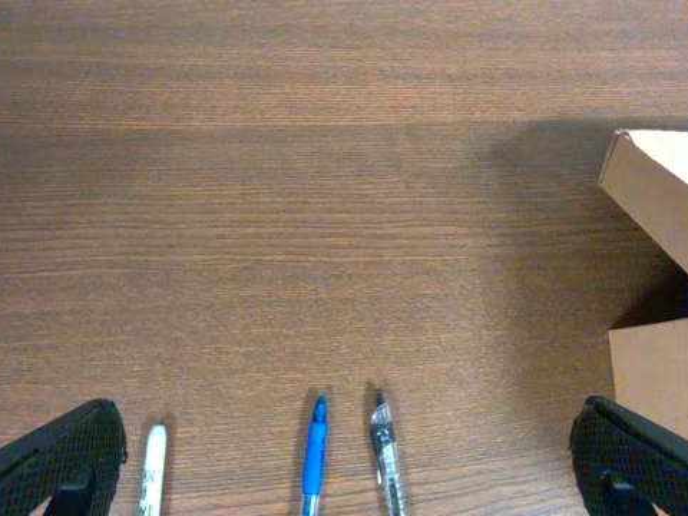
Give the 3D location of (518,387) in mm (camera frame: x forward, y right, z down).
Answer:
(302, 115, 85)

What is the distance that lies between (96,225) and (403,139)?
226mm

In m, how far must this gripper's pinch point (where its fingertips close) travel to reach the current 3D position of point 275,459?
0.218

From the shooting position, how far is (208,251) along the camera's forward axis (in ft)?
1.053

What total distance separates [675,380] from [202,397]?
0.280 m

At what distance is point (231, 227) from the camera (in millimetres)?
326

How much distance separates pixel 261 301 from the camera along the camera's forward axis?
0.313 metres

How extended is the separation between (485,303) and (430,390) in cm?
7.0

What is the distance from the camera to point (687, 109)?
35.8 centimetres

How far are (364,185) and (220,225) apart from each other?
0.106 meters

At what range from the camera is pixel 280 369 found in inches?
11.89

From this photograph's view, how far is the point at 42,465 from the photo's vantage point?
0.072m

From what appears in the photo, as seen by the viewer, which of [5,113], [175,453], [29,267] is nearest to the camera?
[175,453]

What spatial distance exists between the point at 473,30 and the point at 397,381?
0.282m

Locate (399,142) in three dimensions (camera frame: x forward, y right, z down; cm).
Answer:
(34.5, 4.1, -8.6)

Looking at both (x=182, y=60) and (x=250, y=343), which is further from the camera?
(x=182, y=60)

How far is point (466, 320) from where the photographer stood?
313 millimetres

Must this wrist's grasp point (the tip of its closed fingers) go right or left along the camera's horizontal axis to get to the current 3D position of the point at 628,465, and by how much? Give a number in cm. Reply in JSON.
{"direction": "right", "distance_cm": 4.6}

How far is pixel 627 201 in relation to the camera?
300 millimetres

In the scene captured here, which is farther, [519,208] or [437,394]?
[519,208]

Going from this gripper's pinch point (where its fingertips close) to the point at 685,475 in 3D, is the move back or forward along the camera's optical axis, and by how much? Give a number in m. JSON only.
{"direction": "back", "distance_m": 0.032}

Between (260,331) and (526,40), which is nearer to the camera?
(260,331)

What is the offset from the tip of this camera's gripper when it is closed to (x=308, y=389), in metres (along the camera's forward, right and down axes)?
(0.204, -0.024, 0.050)

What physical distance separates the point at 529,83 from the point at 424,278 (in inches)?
7.12

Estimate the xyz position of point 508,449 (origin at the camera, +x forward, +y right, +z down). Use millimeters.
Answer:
(292, 105, 122)

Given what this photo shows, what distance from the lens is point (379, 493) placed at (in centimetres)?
28.4

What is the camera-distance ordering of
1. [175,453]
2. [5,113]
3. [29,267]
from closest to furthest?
[175,453] < [29,267] < [5,113]
